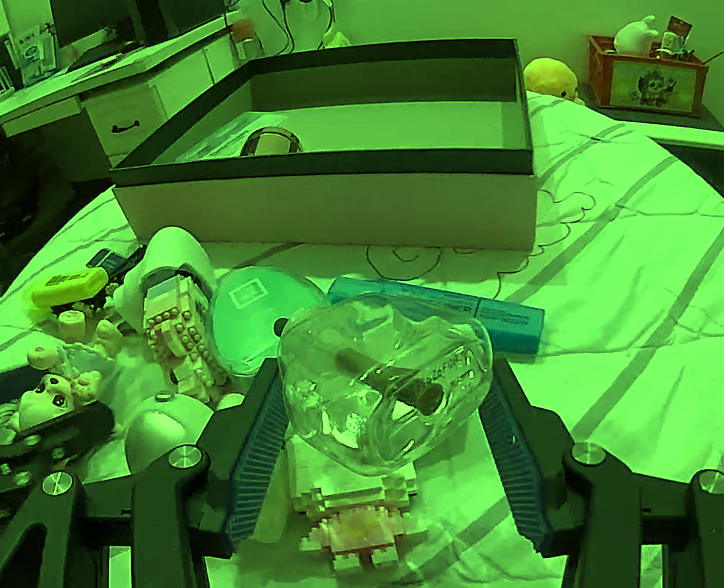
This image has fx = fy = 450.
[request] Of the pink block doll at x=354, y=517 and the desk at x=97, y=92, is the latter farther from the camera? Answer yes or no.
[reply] yes
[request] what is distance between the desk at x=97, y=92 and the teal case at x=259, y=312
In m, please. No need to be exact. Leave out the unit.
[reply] 1.21
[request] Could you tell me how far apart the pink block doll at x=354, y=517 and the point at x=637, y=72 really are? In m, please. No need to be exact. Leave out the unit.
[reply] 1.23
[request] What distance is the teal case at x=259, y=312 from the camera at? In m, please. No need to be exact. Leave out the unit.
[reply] 0.19
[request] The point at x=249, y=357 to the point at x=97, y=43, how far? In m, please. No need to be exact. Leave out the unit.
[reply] 1.92
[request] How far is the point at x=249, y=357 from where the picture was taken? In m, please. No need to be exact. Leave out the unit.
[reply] 0.17
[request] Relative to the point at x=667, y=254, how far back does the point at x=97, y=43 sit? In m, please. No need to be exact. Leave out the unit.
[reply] 1.20
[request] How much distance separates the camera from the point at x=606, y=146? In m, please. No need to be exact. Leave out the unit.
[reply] 0.29
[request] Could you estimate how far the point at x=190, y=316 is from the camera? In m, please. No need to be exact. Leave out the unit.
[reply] 0.18
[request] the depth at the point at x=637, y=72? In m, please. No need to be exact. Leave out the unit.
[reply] 0.90
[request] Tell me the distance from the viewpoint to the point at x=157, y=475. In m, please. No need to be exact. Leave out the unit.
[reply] 0.07
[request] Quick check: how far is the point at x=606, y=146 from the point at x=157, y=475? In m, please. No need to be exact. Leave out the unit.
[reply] 0.34
